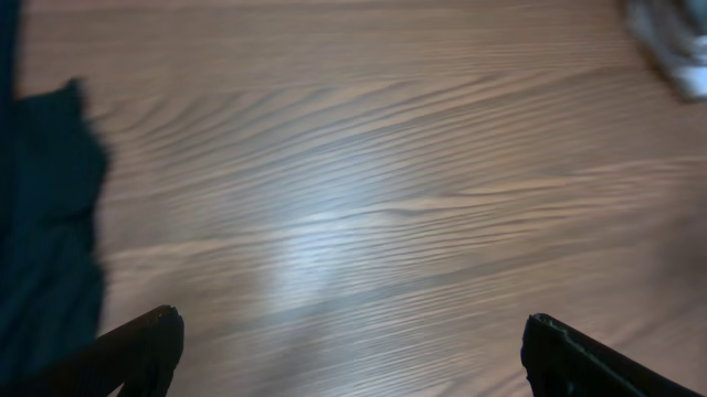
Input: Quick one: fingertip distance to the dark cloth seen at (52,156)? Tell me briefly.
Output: About 0.285 metres straight-line.
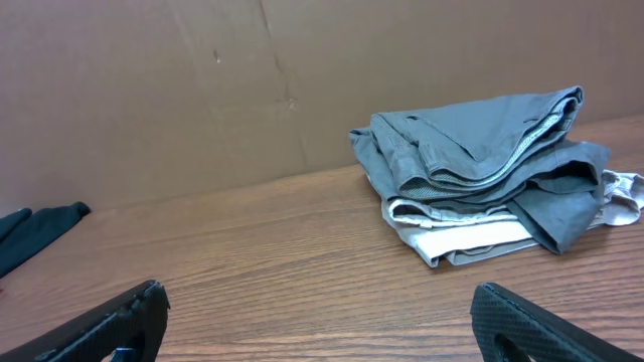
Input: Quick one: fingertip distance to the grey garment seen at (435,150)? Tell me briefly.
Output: About 0.311 metres straight-line.
